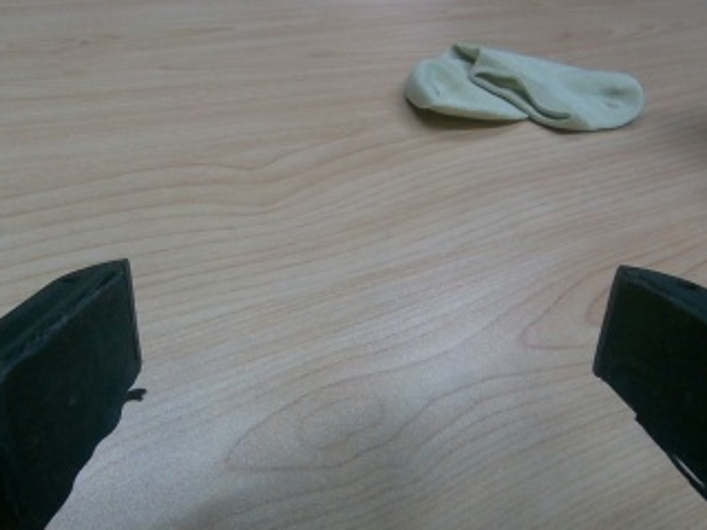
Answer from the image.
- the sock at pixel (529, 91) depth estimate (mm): 270
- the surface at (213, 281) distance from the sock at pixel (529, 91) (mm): 208
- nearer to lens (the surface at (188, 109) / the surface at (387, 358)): surface at (387, 358)
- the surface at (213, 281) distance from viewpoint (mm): 160
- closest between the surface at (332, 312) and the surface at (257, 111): surface at (332, 312)
